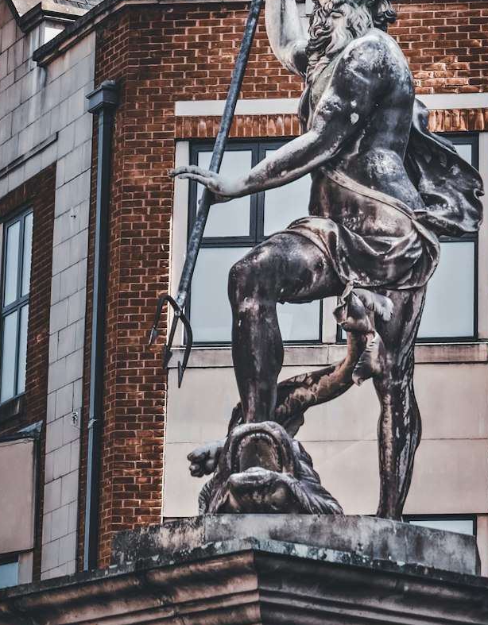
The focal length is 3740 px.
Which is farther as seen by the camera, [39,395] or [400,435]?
[39,395]

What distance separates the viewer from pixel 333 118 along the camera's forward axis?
15532 millimetres

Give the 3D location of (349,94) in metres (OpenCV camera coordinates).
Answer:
(0.44, -0.91, 15.57)

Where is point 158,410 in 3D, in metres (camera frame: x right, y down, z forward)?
(-0.89, 1.02, 38.82)

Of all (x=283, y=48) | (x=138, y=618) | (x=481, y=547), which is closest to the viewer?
(x=138, y=618)

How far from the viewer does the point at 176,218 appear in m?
39.8

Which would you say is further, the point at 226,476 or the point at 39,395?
the point at 39,395

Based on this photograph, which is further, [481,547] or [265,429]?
[481,547]

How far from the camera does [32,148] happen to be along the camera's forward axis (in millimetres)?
44172

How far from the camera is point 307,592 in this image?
13.3 m

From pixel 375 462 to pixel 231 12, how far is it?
224 inches

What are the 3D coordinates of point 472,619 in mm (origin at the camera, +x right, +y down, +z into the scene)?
(863, 1162, 14113)

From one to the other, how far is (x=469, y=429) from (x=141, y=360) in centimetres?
381

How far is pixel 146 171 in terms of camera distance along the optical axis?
40.0 m

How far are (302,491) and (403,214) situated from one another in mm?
1712

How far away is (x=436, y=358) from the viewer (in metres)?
37.9

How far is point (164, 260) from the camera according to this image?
130 ft

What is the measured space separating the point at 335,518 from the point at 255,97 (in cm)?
2559

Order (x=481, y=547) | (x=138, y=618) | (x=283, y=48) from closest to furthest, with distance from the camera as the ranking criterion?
(x=138, y=618) → (x=283, y=48) → (x=481, y=547)

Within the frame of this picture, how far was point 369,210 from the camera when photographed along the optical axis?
15517mm

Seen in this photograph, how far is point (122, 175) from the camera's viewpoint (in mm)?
40291

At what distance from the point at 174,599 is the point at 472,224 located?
3.18m

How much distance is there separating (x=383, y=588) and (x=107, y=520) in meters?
25.0
